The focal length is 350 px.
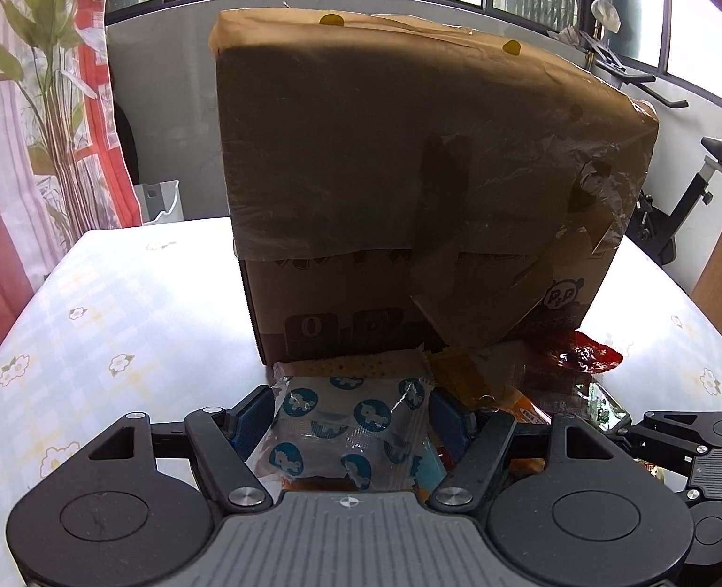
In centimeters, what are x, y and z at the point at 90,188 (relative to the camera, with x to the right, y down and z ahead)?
(-48.8, -20.0, 47.9)

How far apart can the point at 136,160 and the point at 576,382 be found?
140.8cm

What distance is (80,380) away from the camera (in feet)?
0.730

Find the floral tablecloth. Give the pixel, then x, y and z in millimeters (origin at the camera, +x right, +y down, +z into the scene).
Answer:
(122,321), at (-228, 25, 281)

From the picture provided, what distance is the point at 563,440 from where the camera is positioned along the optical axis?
0.243 ft

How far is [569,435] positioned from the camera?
0.265 feet

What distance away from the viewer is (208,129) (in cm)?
118.8

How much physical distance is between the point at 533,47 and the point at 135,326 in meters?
0.370

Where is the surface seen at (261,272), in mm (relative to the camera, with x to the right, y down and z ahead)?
(-57, -12, 197)

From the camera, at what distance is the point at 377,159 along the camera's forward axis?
0.166m

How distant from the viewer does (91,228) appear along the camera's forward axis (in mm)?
501

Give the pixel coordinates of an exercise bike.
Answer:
(687, 203)

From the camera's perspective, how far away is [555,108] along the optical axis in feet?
0.499

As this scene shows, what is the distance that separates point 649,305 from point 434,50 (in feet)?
1.375

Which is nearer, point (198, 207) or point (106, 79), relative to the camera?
point (106, 79)

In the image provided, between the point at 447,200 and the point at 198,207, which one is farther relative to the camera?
the point at 198,207

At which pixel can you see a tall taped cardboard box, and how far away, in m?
(403, 181), 0.176 m

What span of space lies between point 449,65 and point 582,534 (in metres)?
0.176

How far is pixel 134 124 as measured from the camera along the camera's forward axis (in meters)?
1.052

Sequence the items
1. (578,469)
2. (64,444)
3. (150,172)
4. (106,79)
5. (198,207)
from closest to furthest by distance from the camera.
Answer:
(578,469), (64,444), (106,79), (150,172), (198,207)
